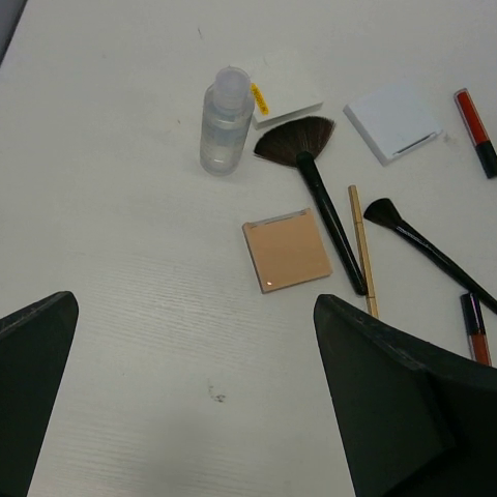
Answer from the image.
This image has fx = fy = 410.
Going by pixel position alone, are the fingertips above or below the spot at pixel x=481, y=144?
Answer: below
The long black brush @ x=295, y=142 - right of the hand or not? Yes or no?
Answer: yes
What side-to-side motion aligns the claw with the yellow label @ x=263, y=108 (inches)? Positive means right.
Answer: 2.3
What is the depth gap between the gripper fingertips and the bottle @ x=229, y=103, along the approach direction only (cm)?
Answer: 19.3
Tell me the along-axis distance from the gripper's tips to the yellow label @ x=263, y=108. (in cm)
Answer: 29.1
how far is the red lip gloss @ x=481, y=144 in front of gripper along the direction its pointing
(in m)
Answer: 0.272
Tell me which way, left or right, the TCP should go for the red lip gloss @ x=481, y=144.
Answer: right
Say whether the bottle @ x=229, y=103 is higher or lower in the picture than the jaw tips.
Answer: higher
